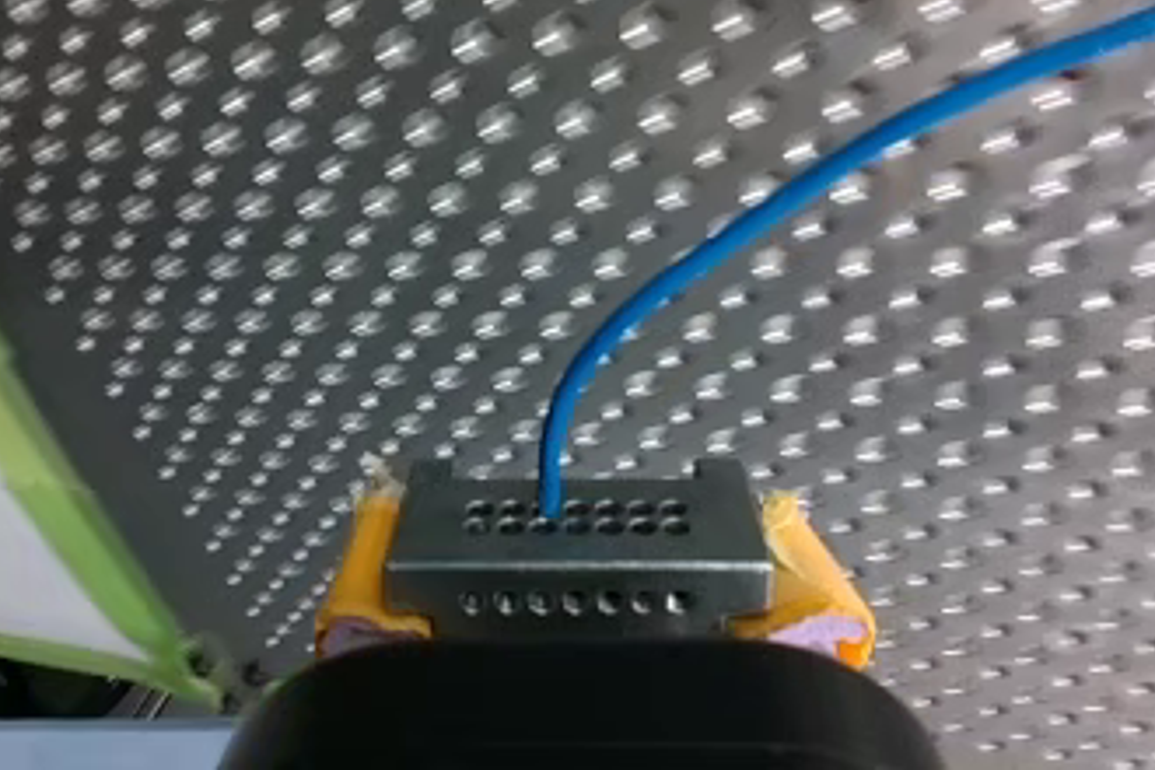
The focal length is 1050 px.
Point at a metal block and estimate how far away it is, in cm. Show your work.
Location: (582, 537)
Opposite edges: (390, 549), (764, 549)
Size in pixels = 764 - 390 = 374 px
Physical size: about 4.0 cm
Depth = focal length * physical size / size in pixels = 1050 * 4.0 / 374 = 11.2 cm
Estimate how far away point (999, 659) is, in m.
0.319
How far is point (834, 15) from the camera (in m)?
0.210
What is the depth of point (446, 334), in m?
0.299
